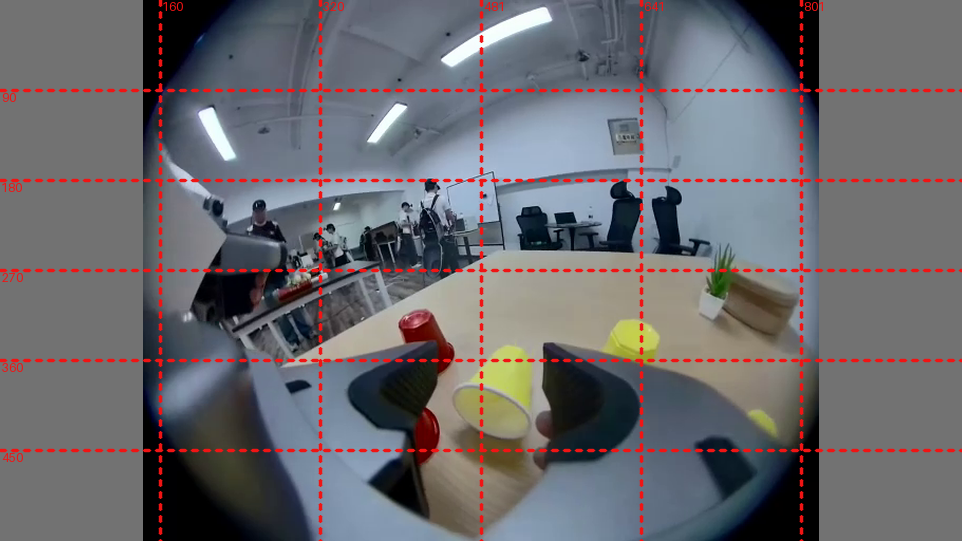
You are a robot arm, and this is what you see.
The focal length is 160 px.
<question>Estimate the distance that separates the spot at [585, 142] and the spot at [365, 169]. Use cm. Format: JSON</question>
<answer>{"result_cm": 479}</answer>
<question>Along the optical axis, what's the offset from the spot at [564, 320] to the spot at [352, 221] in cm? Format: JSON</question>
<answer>{"result_cm": 351}</answer>
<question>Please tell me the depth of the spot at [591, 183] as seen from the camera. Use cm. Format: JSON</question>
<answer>{"result_cm": 196}</answer>
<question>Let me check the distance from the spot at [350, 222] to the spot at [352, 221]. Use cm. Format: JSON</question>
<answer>{"result_cm": 7}</answer>
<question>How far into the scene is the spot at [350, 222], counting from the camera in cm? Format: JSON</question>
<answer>{"result_cm": 373}</answer>
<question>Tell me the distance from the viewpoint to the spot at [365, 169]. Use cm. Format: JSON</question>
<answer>{"result_cm": 310}</answer>
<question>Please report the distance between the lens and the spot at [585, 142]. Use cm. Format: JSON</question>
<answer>{"result_cm": 172}</answer>
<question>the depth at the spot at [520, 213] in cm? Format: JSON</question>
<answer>{"result_cm": 277}</answer>
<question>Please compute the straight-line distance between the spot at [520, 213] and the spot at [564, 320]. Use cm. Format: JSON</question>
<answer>{"result_cm": 275}</answer>
